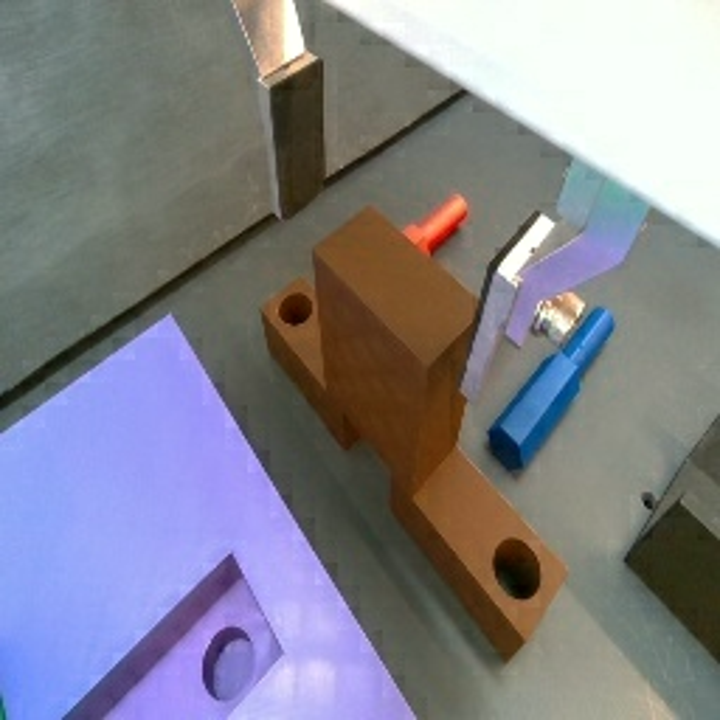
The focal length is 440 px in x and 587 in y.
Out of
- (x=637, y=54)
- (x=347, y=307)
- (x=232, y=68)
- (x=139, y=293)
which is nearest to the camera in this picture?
(x=637, y=54)

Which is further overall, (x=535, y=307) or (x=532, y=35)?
(x=535, y=307)

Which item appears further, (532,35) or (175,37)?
(175,37)

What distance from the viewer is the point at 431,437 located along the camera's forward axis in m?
0.174

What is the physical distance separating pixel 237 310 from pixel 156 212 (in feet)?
0.240

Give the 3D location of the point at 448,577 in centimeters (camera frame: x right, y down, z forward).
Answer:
(4.4, 7.3, 19.9)

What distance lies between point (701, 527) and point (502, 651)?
8.5cm

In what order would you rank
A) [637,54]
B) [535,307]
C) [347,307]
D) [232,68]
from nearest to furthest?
1. [637,54]
2. [535,307]
3. [347,307]
4. [232,68]

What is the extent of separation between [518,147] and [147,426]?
1.101ft

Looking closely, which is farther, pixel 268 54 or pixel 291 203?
pixel 291 203

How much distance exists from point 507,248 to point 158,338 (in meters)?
0.164

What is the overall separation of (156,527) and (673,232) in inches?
14.31

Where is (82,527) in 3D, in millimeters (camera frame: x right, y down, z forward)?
(-102, 47, 166)

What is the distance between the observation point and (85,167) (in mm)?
270

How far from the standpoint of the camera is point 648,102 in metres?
0.059

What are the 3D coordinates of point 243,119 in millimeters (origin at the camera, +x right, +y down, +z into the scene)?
(-78, -131, 314)

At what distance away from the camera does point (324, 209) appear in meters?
0.341

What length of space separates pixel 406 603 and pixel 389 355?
9.7cm

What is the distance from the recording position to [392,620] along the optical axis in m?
0.198

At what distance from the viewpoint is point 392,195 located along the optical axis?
347 mm

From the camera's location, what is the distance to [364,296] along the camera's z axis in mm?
154

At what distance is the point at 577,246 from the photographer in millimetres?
98

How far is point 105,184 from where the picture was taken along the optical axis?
0.903 ft
